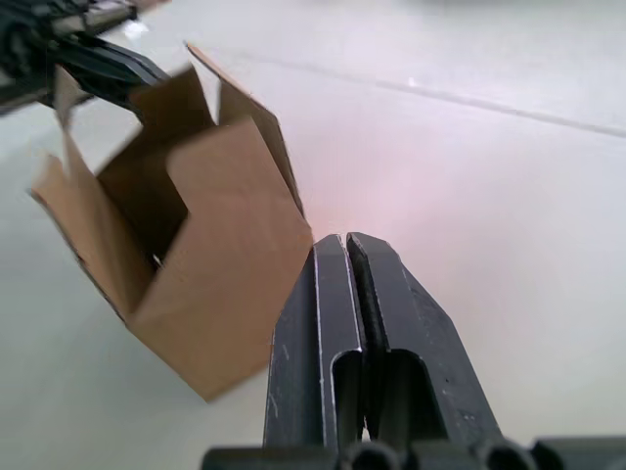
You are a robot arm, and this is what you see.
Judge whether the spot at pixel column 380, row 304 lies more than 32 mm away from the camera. Yes
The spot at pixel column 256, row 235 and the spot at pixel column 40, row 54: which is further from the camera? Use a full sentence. Of the spot at pixel column 256, row 235 and the spot at pixel column 40, row 54, the more remote from the camera is the spot at pixel column 40, row 54.
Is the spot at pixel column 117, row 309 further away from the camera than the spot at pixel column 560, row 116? No
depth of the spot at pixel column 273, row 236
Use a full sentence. The depth of the spot at pixel column 273, row 236 is 130 mm.
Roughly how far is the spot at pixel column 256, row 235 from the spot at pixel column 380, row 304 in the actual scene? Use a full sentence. The 3D distance between the spot at pixel column 256, row 235 and the spot at pixel column 380, row 304 comes to 70 mm.
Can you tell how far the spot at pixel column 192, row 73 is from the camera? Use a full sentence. The image puts the spot at pixel column 192, row 73 at a depth of 169 mm.
